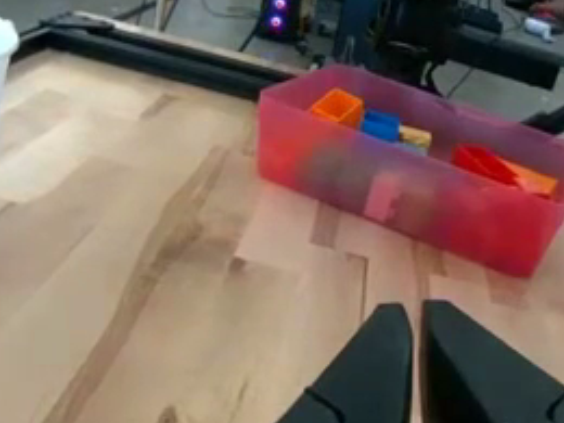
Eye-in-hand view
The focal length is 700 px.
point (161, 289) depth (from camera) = 410 mm
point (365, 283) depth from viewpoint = 458 mm
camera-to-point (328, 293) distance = 439 mm
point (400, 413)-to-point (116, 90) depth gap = 622 mm
